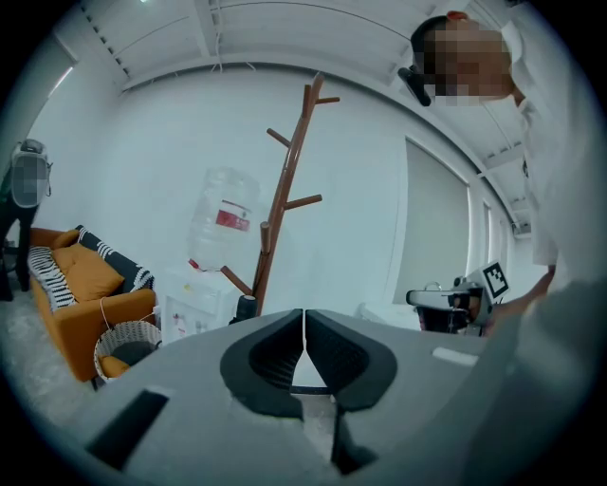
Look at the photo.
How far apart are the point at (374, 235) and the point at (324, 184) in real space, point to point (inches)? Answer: 18.3
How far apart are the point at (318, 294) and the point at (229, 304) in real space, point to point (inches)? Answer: 19.5
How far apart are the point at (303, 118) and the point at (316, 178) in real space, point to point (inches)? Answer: 21.1
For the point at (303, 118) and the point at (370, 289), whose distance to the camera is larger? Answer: point at (370, 289)
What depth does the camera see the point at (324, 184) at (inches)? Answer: 34.4
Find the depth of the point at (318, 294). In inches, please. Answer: 32.3
